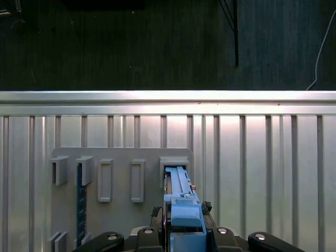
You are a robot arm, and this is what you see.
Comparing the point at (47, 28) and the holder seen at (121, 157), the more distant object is the point at (47, 28).
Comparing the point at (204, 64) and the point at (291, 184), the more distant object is the point at (204, 64).
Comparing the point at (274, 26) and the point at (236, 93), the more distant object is the point at (274, 26).
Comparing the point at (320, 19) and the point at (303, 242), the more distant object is the point at (320, 19).
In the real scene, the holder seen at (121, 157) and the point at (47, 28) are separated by 1.183 m, point to point.
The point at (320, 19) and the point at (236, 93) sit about 1.277 m from each other.
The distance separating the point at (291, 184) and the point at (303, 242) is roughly 0.090 m.
